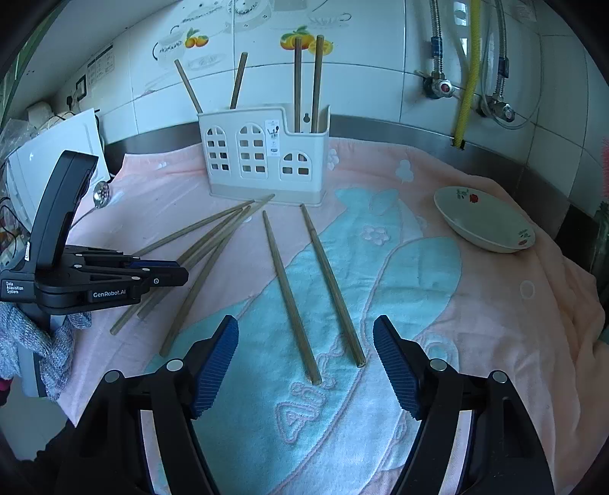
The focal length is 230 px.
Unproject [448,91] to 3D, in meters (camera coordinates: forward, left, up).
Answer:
(0.244, -0.229, 0.264)

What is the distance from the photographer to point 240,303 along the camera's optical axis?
201 mm

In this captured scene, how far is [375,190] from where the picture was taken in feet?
1.241

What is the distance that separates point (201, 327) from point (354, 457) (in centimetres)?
15.5

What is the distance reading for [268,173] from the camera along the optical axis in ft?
1.009

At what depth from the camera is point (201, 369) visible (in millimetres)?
73

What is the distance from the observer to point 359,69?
0.312 meters

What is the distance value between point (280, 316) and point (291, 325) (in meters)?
0.013

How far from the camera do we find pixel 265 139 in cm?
27.5

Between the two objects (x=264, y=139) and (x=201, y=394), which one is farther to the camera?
(x=264, y=139)

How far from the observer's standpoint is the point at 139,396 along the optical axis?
5.7 cm

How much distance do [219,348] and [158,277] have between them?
0.120 metres

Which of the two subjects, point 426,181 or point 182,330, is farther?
point 426,181

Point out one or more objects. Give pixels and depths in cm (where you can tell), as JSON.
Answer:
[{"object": "white appliance", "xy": [49, 152]}, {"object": "cloth", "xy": [475, 305], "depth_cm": 18.7}, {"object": "white utensil holder", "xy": [262, 160], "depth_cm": 29.6}, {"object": "yellow hose", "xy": [472, 72]}, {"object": "white floral bowl", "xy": [483, 225], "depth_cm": 28.8}]

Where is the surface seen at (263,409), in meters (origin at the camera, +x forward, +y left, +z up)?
(0.132, 0.027, -0.101)

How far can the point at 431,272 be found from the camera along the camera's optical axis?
0.226m

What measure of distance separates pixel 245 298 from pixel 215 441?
0.126 m

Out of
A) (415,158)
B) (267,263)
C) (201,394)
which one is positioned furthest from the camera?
(415,158)
